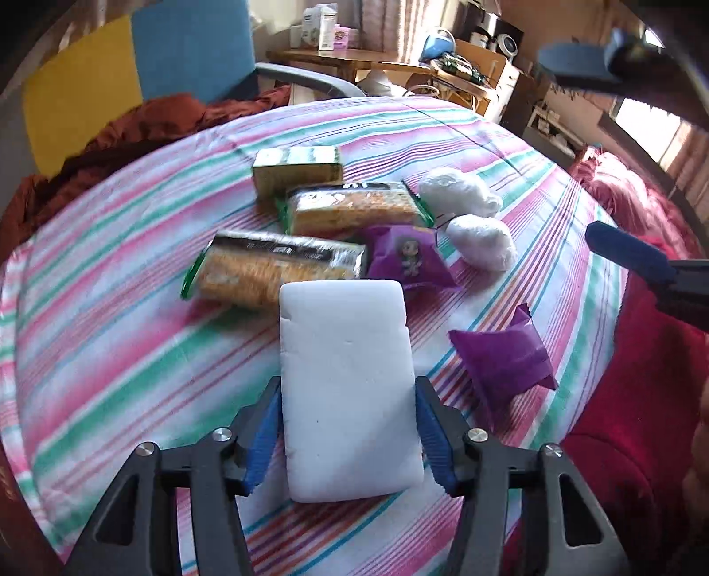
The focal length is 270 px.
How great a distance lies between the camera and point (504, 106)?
1426 mm

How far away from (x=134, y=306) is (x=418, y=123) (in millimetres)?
433

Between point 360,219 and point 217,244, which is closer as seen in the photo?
point 217,244

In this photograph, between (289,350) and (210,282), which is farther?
(210,282)

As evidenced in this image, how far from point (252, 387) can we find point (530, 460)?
0.127 meters

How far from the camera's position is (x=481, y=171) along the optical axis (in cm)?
28.7

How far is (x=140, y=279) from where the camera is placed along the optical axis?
6.01 inches

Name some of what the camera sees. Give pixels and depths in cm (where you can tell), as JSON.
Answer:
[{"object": "purple packet", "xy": [500, 356], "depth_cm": 12.2}, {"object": "white block", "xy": [348, 390], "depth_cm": 10.7}, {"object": "striped cloth", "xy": [111, 319]}, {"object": "cracker pack", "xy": [274, 268], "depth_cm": 14.7}]

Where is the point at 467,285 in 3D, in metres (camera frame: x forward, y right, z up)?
(0.181, 0.085, 0.017)

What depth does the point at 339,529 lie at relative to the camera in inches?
3.78

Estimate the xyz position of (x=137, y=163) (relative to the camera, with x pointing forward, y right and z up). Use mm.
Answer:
(230, -268, 186)

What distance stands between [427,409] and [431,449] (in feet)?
0.050

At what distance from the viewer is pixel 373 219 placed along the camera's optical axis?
0.182m

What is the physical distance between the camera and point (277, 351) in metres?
0.142

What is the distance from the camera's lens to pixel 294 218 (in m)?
0.171

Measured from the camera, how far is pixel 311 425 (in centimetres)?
10.0

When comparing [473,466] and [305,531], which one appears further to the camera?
[305,531]

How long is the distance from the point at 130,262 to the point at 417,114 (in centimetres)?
46.5
